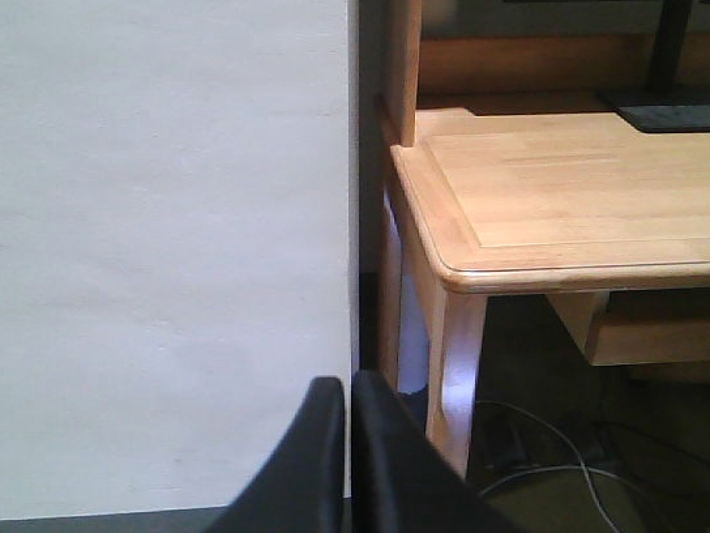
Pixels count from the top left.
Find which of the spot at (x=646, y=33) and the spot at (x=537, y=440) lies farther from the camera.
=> The spot at (x=537, y=440) is further away.
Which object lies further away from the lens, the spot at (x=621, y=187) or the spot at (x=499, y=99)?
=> The spot at (x=499, y=99) is more distant.
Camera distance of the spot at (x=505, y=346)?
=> Estimated at 1.588 m.
